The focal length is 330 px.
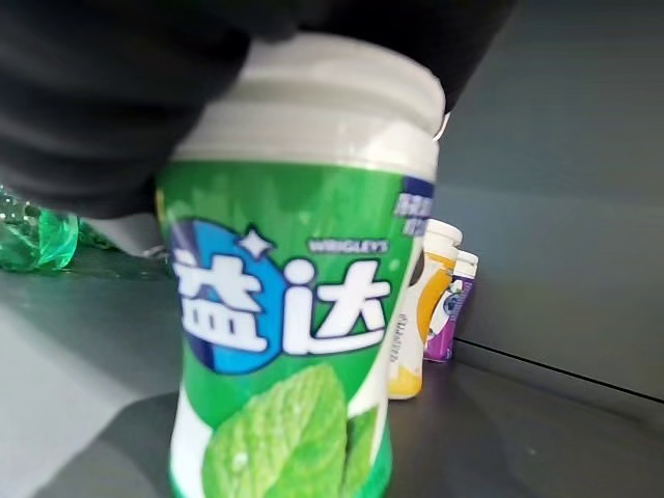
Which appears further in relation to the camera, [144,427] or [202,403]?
[144,427]

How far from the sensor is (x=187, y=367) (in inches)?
2.59

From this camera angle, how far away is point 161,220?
0.064 meters

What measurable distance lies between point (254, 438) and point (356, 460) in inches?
0.85

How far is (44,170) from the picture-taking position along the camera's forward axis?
55 millimetres

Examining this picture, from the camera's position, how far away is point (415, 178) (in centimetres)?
6.1

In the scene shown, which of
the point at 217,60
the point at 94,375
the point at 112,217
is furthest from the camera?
the point at 94,375

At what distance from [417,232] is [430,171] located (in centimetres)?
1.2

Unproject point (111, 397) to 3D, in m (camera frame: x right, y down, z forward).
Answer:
(-0.064, 0.042, 0.103)

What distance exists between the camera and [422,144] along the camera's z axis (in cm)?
6.1

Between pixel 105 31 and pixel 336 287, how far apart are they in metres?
0.047

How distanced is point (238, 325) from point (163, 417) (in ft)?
0.205

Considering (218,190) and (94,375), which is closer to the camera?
(218,190)

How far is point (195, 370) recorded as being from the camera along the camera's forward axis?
63 millimetres

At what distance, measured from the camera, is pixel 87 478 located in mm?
72

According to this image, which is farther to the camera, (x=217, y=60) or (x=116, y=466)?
(x=116, y=466)

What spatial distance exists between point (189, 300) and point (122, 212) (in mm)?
29

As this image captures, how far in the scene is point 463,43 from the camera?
0.059 meters

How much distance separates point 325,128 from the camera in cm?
5.2

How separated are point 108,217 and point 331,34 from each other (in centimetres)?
6.0

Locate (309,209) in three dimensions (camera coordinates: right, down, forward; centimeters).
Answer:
(-0.1, -0.9, 5.3)

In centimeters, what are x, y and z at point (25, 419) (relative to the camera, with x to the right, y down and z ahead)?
(-7.7, 4.1, 8.7)

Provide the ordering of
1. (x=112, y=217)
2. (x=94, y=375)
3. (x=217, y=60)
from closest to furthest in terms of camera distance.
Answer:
(x=217, y=60), (x=112, y=217), (x=94, y=375)
